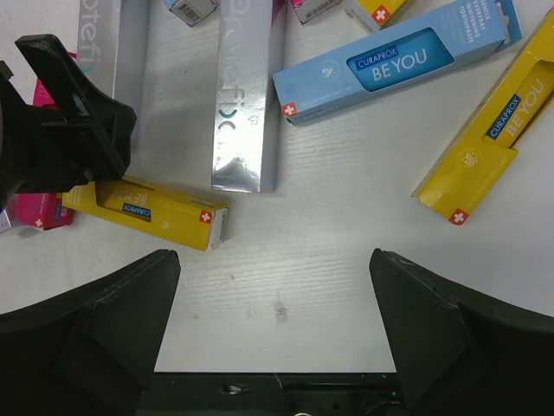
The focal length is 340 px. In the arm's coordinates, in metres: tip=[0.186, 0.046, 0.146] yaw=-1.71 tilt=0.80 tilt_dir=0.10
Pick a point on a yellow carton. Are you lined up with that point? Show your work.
Yellow carton: pixel (191, 221)
Where the gripper would land if it went straight down: (312, 212)
Error right in the picture ≈ -0.096 m
Error up in the picture ≈ -0.007 m
Picture right, in the arm's axes = (cos(yaw), sin(yaw)) = (cos(-1.71), sin(-1.71)) = (-0.139, -0.990)
Picture up, in the arm's axes = (-sin(yaw), cos(yaw)) = (0.990, -0.139)
Move = error right × picture right + error up × picture up = -0.096 × (-0.139, -0.990) + (-0.007) × (0.990, -0.139) = (0.006, 0.096) m
Target = tip + move = (0.186, 0.046) + (0.006, 0.096) = (0.192, 0.142) m
Distance to move = √(0.006² + 0.096²) = 0.096 m
Lined up (within 0.02 m)? 0.096 ≥ 0.02, so no
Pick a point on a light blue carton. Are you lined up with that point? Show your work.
Light blue carton: pixel (462, 32)
Where the gripper would land if it went straight down: (312, 212)
Error right in the picture ≈ 0.104 m
Error up in the picture ≈ 0.129 m
Picture right, in the arm's axes = (cos(yaw), sin(yaw)) = (cos(-1.71), sin(-1.71)) = (-0.139, -0.990)
Picture up, in the arm's axes = (-sin(yaw), cos(yaw)) = (0.990, -0.139)
Move = error right × picture right + error up × picture up = 0.104 × (-0.139, -0.990) + 0.129 × (0.990, -0.139) = (0.113, -0.121) m
Target = tip + move = (0.186, 0.046) + (0.113, -0.121) = (0.299, -0.075) m
Distance to move = √(0.113² + (-0.121)²) = 0.166 m
Lined up (within 0.02 m)? 0.166 ≥ 0.02, so no
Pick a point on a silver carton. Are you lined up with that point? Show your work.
Silver carton: pixel (251, 23)
Where the gripper would land if it went straight down: (312, 212)
Error right in the picture ≈ -0.045 m
Error up in the picture ≈ 0.146 m
Picture right, in the arm's axes = (cos(yaw), sin(yaw)) = (cos(-1.71), sin(-1.71)) = (-0.139, -0.990)
Picture up, in the arm's axes = (-sin(yaw), cos(yaw)) = (0.990, -0.139)
Move = error right × picture right + error up × picture up = -0.045 × (-0.139, -0.990) + 0.146 × (0.990, -0.139) = (0.151, 0.024) m
Target = tip + move = (0.186, 0.046) + (0.151, 0.024) = (0.337, 0.070) m
Distance to move = √(0.151² + 0.024²) = 0.153 m
Lined up (within 0.02 m)? 0.153 ≥ 0.02, so no
